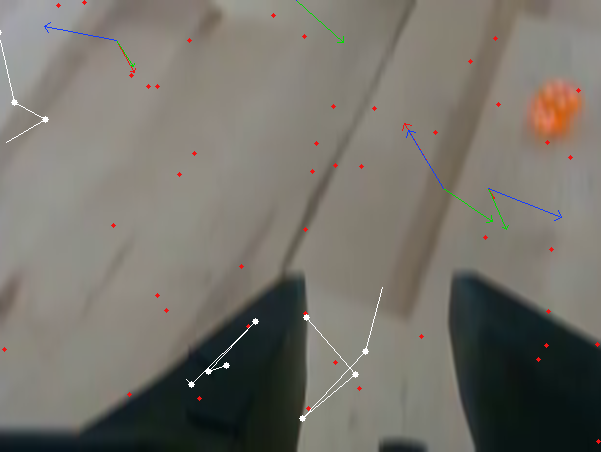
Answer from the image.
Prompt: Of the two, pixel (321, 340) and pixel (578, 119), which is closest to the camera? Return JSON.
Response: {"result": "pixel (321, 340)"}

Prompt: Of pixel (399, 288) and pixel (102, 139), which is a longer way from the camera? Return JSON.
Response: {"result": "pixel (102, 139)"}

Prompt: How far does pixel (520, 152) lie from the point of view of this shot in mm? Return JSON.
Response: {"result_mm": 232}

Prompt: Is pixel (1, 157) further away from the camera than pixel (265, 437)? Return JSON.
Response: {"result": true}

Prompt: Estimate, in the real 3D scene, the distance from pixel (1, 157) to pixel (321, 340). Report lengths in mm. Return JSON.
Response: {"result_mm": 145}

